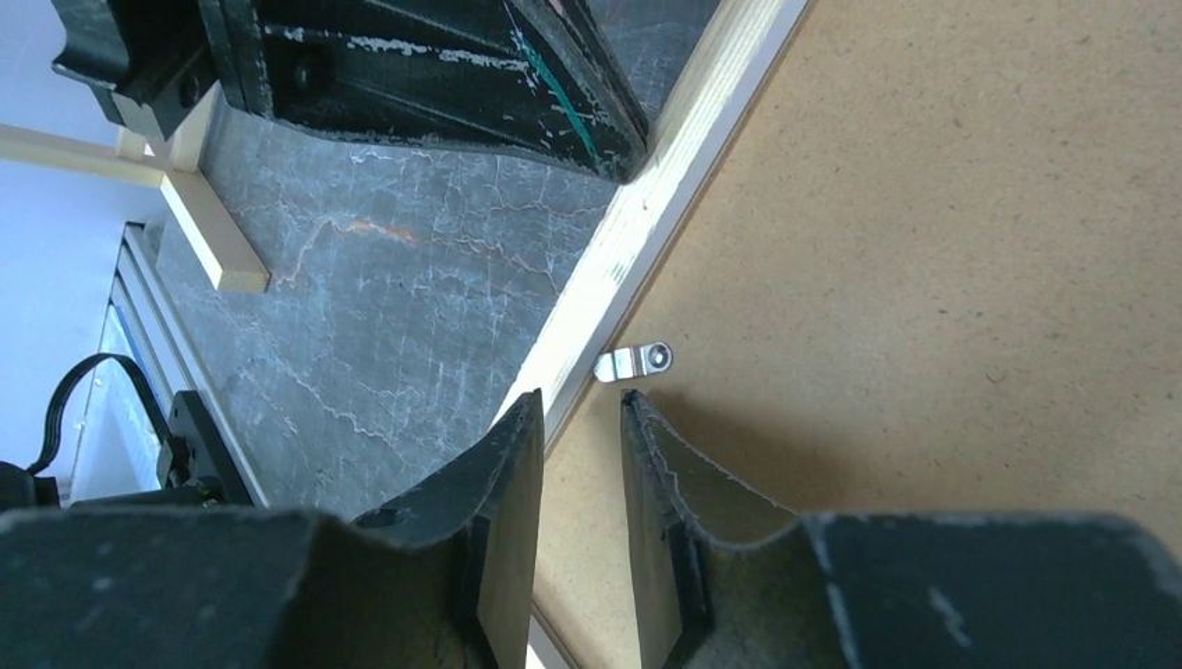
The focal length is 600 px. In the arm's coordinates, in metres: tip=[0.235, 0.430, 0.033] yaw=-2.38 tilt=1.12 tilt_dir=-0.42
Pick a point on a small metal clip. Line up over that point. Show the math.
Small metal clip: at (637, 361)
Spot straight below the gripper: (611, 403)
Error right in the image ≈ 0.010 m
Error up in the image ≈ 0.010 m
Image right, in the arm's axes = (cos(yaw), sin(yaw)) = (cos(-2.38), sin(-2.38)) = (-0.724, -0.690)
Image up, in the arm's axes = (-sin(yaw), cos(yaw)) = (0.690, -0.724)
Move = error right * image right + error up * image up = 0.010 * (-0.724, -0.690) + 0.010 * (0.690, -0.724) = (0.000, -0.014) m
Goal = tip + move = (0.235, 0.430) + (0.000, -0.014) = (0.235, 0.416) m
Distance to move = sqrt(0.000^2 + (-0.014)^2) = 0.014 m
Lined up to begin with (within 0.02 m)? 0.014 < 0.02, so yes
